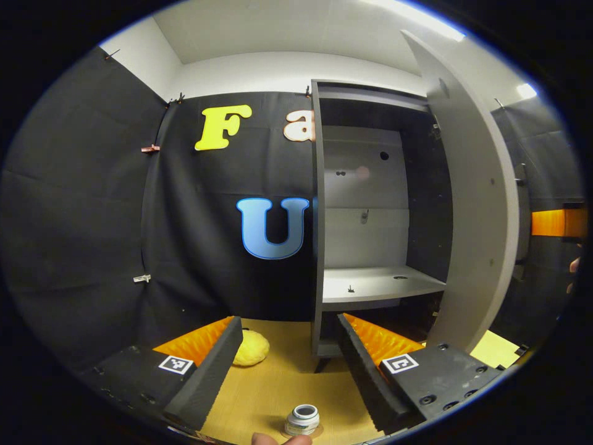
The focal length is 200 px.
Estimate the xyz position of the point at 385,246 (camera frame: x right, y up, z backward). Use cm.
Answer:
(32.1, -9.6, -66.0)

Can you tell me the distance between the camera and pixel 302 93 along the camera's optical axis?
0.881 metres

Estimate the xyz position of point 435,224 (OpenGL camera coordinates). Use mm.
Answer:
(409, -4, -476)

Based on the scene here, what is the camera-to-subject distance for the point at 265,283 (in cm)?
81.3

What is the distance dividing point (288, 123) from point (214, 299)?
39.74 inches

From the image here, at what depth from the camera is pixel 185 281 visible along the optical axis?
780 millimetres

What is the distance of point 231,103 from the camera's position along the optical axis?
818mm

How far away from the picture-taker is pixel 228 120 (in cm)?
81.4

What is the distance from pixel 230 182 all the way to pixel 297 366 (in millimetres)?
851

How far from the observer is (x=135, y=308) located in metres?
0.572

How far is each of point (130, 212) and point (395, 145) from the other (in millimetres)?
1143

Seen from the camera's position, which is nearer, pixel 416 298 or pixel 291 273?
pixel 416 298

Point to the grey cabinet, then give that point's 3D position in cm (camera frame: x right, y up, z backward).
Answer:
(363, 210), at (23.4, 4.8, -65.9)

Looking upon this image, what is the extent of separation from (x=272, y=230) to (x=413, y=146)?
67.4cm

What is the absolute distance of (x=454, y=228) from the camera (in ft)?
1.223

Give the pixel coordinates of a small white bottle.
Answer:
(302,419)

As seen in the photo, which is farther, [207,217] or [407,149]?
[207,217]

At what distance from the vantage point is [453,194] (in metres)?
0.374

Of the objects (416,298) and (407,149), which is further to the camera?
(407,149)
